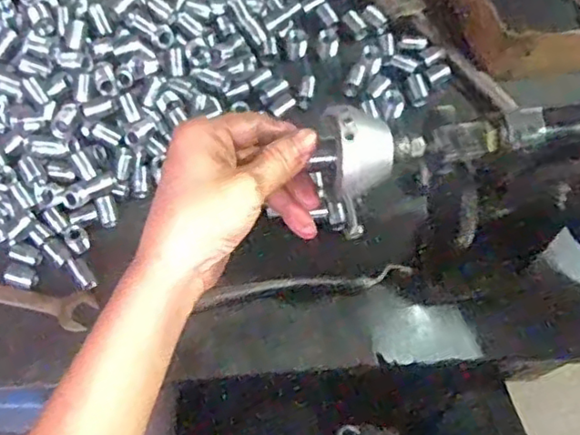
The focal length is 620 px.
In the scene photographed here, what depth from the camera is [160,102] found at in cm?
54.3

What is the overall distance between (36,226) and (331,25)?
33.4 cm

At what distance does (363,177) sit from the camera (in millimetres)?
361

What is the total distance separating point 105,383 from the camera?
311 millimetres

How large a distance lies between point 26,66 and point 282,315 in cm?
32.2

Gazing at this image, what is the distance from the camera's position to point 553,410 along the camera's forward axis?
1.198 m

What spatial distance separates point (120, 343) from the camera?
0.319m

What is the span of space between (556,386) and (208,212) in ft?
3.456

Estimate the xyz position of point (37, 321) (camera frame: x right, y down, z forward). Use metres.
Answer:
(-0.199, 0.081, 0.461)

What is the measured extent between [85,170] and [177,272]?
210 millimetres

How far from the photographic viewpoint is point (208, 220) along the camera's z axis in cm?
33.4

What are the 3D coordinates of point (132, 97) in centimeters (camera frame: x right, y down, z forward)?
(-13.4, -9.9, 52.5)

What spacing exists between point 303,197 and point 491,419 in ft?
1.087

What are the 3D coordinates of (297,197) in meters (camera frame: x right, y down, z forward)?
(0.002, -0.010, 0.373)

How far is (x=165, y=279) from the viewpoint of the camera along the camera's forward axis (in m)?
0.328

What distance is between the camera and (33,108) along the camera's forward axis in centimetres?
50.4

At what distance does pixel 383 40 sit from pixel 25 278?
390 mm

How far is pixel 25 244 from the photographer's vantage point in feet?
1.583
